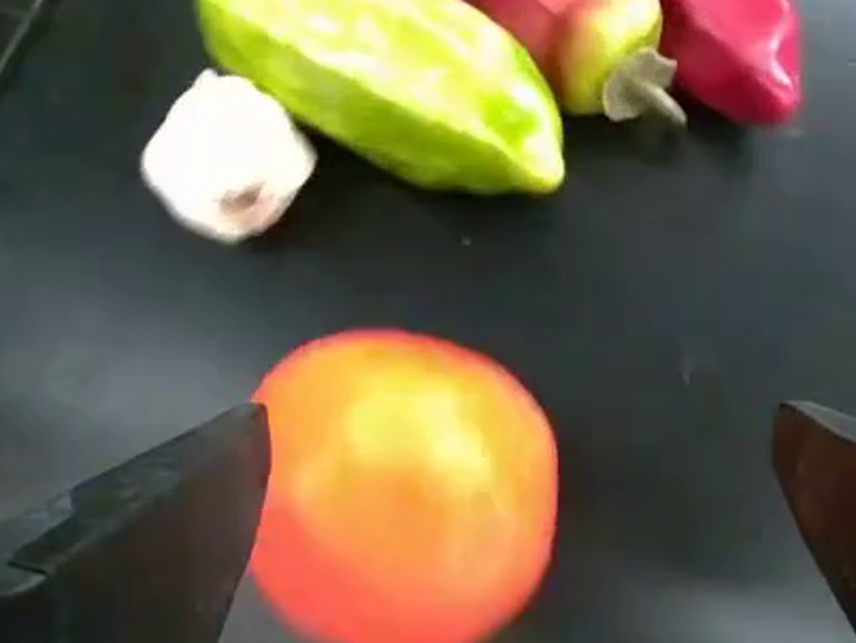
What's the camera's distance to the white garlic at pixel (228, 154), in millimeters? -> 187 millimeters.
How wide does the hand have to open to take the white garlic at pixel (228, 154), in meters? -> 0.042 meters.
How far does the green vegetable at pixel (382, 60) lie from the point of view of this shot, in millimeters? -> 177 millimeters.
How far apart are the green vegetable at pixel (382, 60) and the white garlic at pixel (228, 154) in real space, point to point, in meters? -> 0.049 meters.
